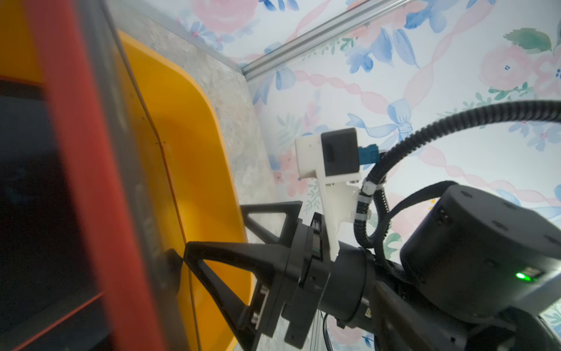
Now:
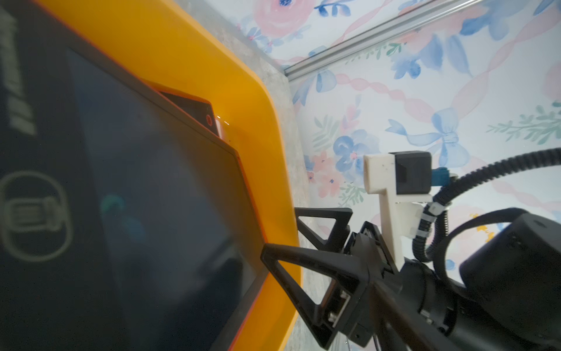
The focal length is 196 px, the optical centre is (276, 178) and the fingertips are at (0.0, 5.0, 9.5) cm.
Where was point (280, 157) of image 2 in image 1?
[219, 149]
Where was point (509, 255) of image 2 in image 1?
[438, 231]
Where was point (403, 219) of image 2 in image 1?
[339, 203]
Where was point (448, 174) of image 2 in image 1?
[377, 150]
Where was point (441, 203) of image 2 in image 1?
[374, 182]
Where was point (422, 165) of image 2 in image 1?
[348, 142]
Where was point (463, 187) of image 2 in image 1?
[391, 162]
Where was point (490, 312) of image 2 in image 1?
[425, 294]
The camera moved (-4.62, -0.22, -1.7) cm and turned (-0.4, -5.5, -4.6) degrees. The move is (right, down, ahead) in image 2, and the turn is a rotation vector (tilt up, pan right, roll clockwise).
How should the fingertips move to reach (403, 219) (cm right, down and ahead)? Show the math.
Match in image 1: (339, 203)
Lens distortion: small
Without the rotation = (339, 203) rotated by (0.4, 5.5, 4.6) degrees = (358, 208)
Parallax in x = 358 - 403 = -45 px
Pixels from centre = 358 - 276 = 82 px
Depth = (focal length * move right - pixels from centre * move ahead) / parallax = (196 * (-4.62) - 82 * (-1.7)) / (-45) = (-905.52 - (-139.4)) / (-45) = -766.12 / (-45) = 17.0 cm
Right of the camera: about 11.0 cm
Down from the camera: about 3.3 cm
From the fingertips = (right, down, depth) - fingertips = (11.0, 3.3, 17.0) - (0.0, 5.0, 9.5) = (11.0, -1.7, 7.5) cm
Between the fingers? no
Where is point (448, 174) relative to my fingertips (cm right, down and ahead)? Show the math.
Match in image 1: (377, 150)
Lens distortion: small
Without the rotation = (377, 150) rotated by (0.4, 5.5, 4.6) degrees = (404, 156)
Parallax in x = 404 - 448 = -44 px
Pixels from centre = 404 - 276 = 128 px
Depth = (focal length * move right - pixels from centre * move ahead) / parallax = (196 * (-4.62) - 128 * (-1.7)) / (-44) = (-905.52 - (-217.6)) / (-44) = -687.92 / (-44) = 15.6 cm
Right of the camera = (x - centre x) * depth / focal length = (448 - 276) * 15.6 / 196 = 13.7 cm
Down from the camera = (y - centre y) * depth / focal length = (174 - 178) * 15.6 / 196 = -0.3 cm
From the fingertips = (right, down, depth) - fingertips = (13.7, -0.3, 15.6) - (0.0, 5.0, 9.5) = (13.7, -5.3, 6.1) cm
Between the fingers? no
